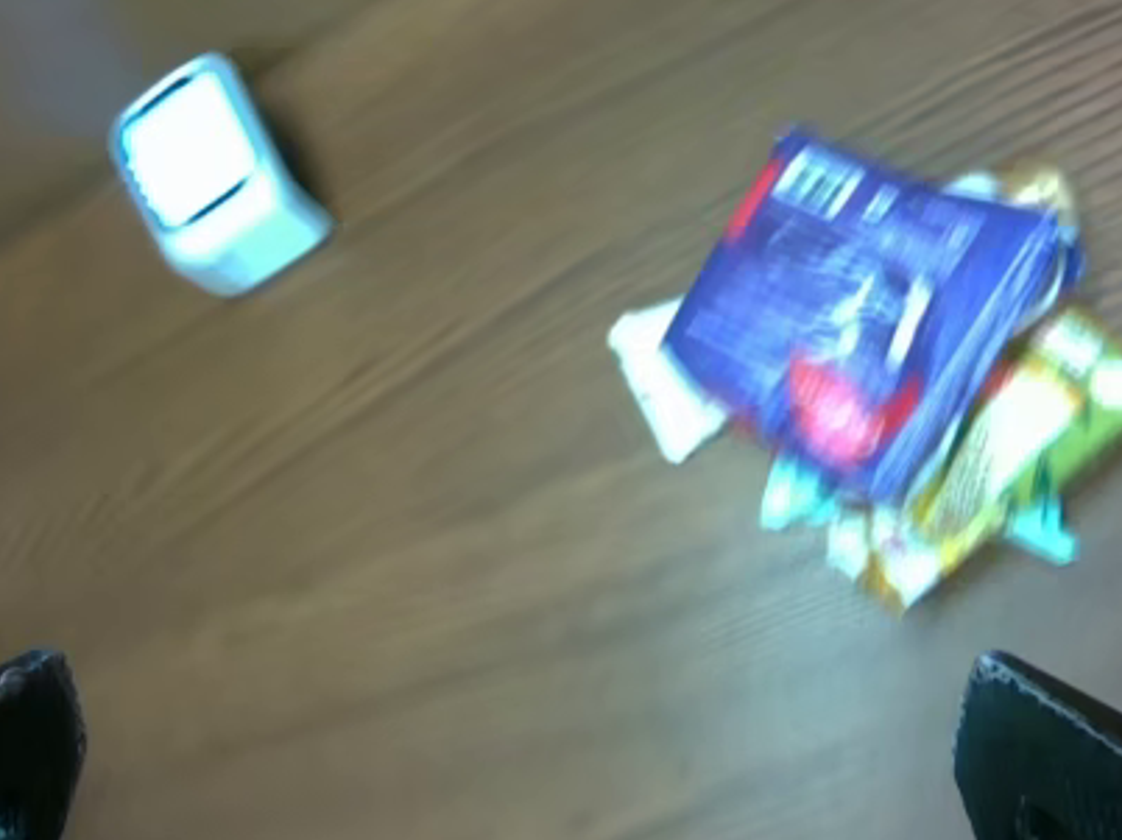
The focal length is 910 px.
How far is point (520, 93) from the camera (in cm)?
56.6
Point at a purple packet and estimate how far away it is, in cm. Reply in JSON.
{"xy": [872, 283], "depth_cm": 34.8}
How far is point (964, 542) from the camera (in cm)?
34.4
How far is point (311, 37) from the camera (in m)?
0.661
